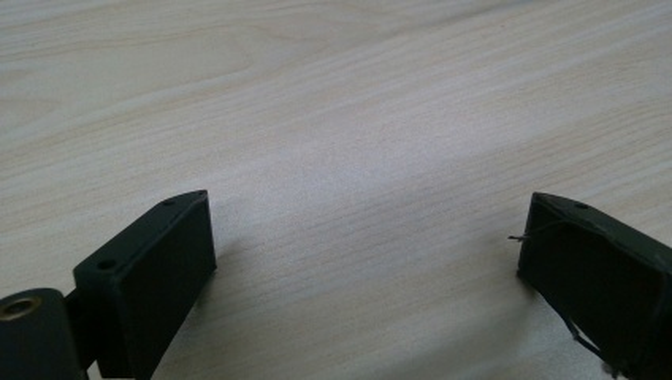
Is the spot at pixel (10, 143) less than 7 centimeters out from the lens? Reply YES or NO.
NO
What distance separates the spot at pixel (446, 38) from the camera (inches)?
5.7 inches
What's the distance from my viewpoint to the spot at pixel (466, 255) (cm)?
10.5 centimeters
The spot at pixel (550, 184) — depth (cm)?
11.4 centimeters
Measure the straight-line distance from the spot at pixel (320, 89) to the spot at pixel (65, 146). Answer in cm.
9.4 centimeters
